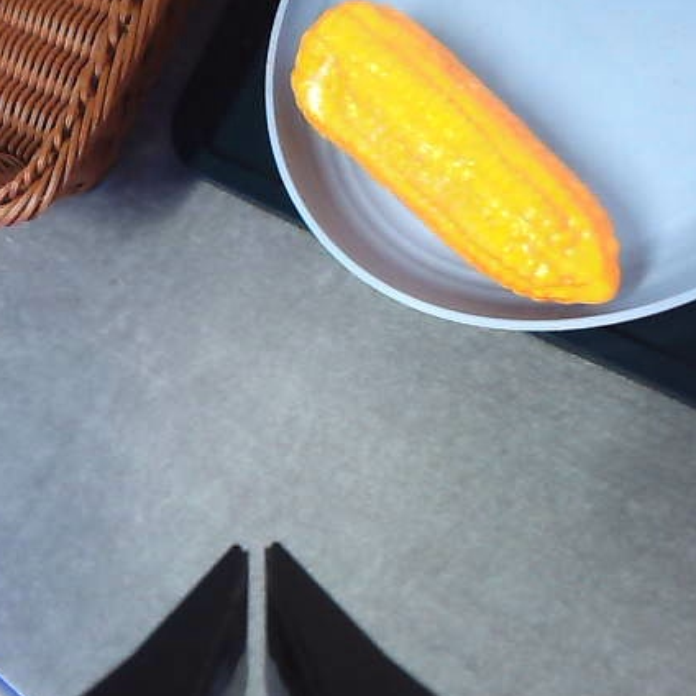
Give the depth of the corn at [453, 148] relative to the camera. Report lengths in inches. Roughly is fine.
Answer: about 9 inches
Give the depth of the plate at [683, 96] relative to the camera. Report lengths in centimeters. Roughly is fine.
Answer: about 25 centimeters
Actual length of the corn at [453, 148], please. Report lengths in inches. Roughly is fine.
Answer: about 5 inches
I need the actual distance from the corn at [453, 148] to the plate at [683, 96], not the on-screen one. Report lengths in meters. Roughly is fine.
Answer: about 0.09 meters
